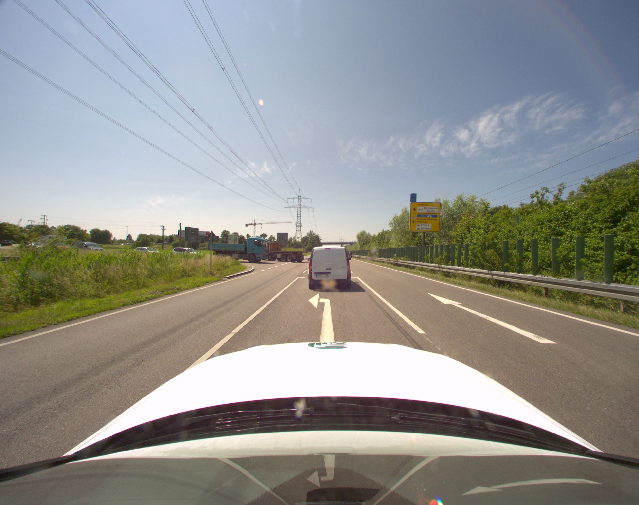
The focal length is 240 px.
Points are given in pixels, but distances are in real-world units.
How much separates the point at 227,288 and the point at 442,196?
18179 millimetres

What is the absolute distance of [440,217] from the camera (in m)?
20.4

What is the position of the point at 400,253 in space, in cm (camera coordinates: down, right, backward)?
(18, 725, -2262)

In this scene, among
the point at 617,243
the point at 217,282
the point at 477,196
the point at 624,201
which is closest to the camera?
the point at 617,243

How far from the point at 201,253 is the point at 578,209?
76.6 ft

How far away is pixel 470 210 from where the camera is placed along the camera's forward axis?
19291 mm

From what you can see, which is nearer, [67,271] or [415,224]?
[67,271]

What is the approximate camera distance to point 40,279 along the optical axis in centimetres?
763

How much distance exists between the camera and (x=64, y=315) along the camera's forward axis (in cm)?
575

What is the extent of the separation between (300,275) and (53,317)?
36.3 feet

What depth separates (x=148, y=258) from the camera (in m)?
13.1

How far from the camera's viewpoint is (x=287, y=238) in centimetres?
5085

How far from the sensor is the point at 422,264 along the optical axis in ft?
55.1

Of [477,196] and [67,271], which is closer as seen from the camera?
[67,271]

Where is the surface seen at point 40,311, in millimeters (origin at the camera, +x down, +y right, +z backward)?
(1579, -7454, -6292)

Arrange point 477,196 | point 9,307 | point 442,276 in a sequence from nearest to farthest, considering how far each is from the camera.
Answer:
point 9,307
point 442,276
point 477,196

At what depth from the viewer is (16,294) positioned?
21.8ft

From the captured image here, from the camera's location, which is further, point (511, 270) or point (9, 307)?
point (511, 270)

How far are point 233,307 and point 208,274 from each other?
26.9 feet

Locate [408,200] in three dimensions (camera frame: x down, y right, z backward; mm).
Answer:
(-4302, 7234, -20507)

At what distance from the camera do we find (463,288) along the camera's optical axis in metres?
9.64

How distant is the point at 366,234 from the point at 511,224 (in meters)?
51.7

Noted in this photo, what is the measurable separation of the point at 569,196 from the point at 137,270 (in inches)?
817
